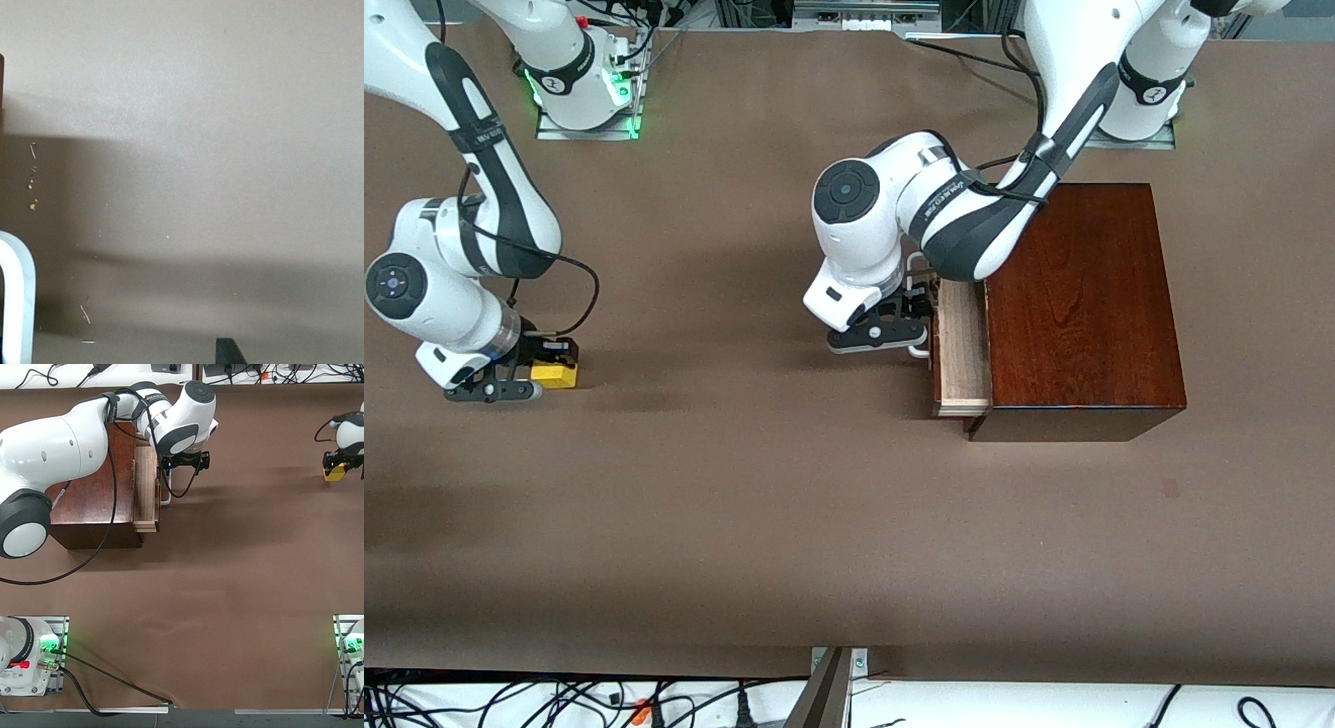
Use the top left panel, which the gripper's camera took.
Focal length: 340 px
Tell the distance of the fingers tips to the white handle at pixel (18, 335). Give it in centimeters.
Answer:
Approximately 4.9 cm
